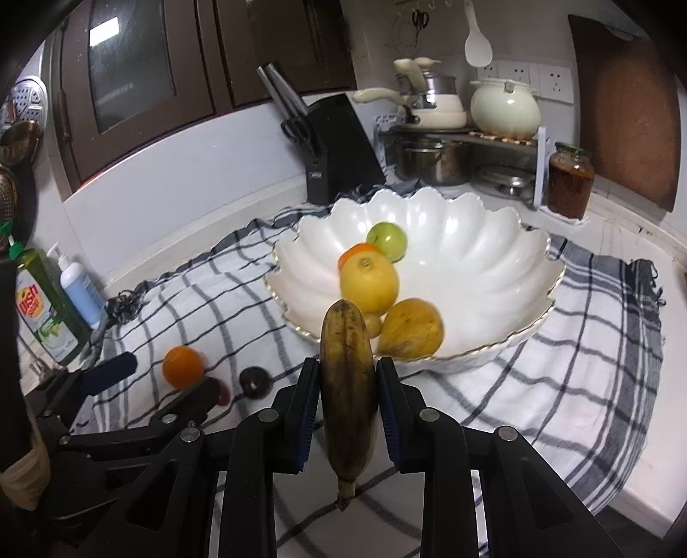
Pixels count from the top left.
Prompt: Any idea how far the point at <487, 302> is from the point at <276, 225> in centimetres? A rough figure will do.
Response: 38 cm.

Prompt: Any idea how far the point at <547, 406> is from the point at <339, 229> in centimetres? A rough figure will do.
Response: 30 cm.

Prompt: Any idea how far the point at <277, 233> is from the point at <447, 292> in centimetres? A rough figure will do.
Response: 32 cm.

